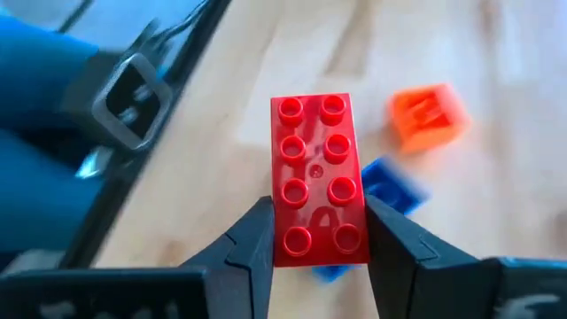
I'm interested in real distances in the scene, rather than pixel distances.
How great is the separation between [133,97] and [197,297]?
0.544 ft

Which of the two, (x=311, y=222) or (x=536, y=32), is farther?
(x=536, y=32)

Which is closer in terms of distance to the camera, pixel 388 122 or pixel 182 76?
pixel 388 122

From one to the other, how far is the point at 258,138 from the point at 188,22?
0.448 feet

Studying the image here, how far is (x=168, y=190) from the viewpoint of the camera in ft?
0.590

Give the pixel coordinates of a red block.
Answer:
(316, 180)

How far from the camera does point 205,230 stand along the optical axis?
166mm

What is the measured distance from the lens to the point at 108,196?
0.593ft

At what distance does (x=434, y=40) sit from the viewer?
219 millimetres

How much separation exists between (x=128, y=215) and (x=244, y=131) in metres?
0.089

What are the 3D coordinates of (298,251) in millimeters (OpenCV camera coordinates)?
(3, 29, 91)

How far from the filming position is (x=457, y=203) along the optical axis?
160 millimetres

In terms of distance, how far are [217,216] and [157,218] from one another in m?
0.038

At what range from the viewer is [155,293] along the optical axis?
35mm

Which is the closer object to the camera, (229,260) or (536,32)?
(229,260)

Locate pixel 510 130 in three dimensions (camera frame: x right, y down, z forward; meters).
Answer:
(0.138, -0.019, 0.177)

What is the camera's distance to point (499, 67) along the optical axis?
0.201m

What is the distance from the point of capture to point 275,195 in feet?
0.325
